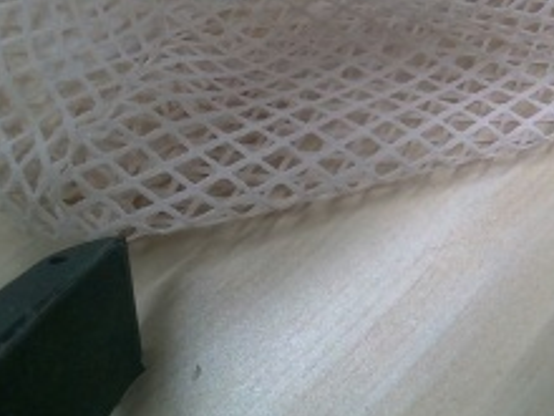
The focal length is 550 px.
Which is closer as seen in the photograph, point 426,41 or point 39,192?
point 39,192

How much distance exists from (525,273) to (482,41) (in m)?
0.05

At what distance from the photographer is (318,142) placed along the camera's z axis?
0.357ft

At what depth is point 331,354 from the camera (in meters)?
0.10

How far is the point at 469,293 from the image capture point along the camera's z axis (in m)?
0.10

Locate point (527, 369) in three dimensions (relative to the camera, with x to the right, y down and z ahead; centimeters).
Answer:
(4.3, 2.8, 9.0)

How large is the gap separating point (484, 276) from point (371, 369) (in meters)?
0.03

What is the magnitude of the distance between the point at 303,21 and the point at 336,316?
0.218 feet

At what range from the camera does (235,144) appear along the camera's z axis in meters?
0.11

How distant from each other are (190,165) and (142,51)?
0.03 meters

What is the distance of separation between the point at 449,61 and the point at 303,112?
36mm

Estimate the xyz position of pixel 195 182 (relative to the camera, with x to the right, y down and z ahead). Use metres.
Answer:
(-0.015, -0.005, 0.104)

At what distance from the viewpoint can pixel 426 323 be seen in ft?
0.31

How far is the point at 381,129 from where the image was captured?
0.11 meters

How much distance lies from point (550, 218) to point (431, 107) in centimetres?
3.3

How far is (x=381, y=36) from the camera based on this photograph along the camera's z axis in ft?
0.40

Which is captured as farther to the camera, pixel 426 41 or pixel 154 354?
pixel 426 41

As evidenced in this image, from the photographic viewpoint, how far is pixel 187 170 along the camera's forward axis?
0.10m

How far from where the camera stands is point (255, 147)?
107 mm

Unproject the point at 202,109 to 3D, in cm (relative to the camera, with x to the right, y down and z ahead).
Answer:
(-1.4, -1.9, 11.0)
